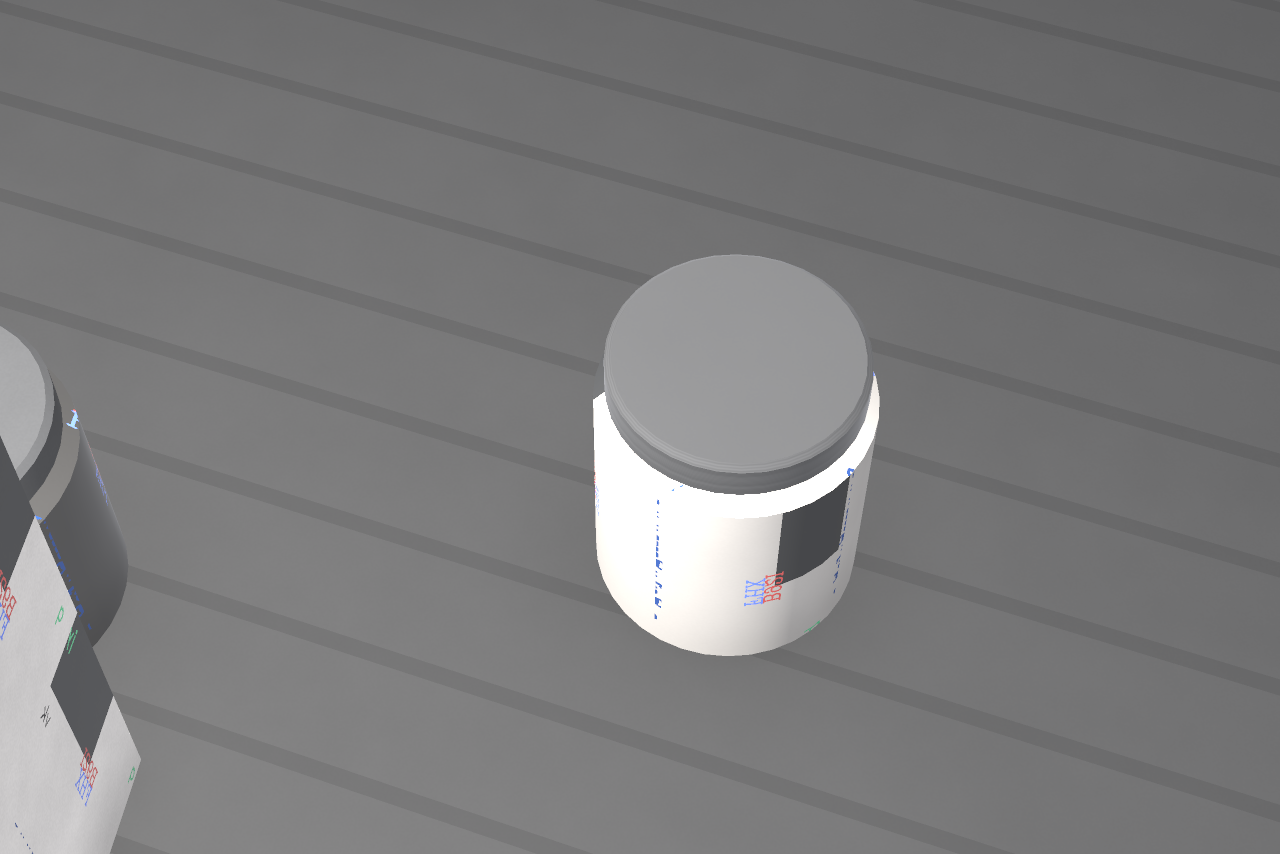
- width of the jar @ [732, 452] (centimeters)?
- About 8.0 cm.
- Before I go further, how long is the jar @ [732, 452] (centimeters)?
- About 12.7 cm.
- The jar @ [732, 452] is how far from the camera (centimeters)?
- About 58.5 cm.
